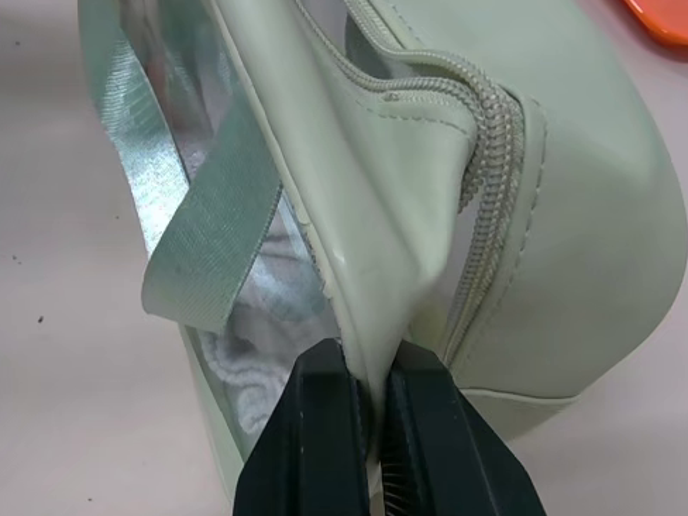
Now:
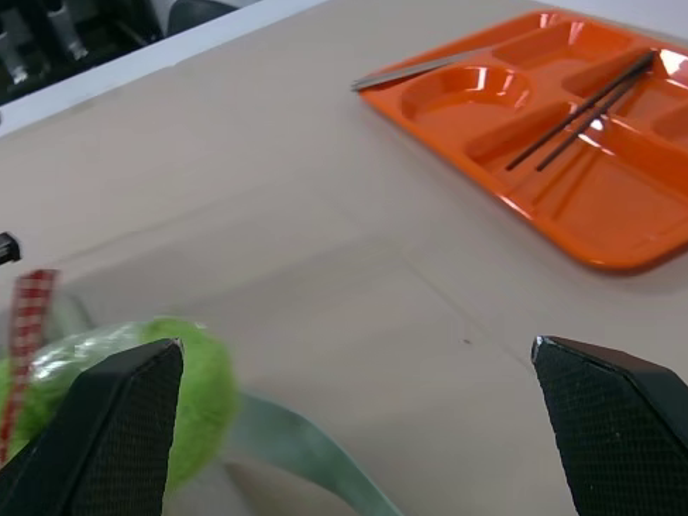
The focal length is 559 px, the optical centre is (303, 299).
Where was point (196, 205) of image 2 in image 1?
out of view
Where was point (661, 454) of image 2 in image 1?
on the gripper
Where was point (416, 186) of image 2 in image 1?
out of view
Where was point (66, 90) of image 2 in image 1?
out of view
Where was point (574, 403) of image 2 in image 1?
on the gripper
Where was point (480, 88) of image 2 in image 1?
out of view
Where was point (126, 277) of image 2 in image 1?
out of view
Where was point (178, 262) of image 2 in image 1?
out of view
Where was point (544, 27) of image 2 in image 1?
out of view
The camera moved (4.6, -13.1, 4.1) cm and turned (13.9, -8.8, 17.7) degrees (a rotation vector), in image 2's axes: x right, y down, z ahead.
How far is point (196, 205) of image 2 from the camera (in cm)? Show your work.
In image 1: out of view, so can't triangulate
Depth by eye ≈ 48.3 cm
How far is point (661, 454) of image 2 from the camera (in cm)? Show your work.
In image 1: it moves with the camera, so can't triangulate
Depth by eye ≈ 6.7 cm
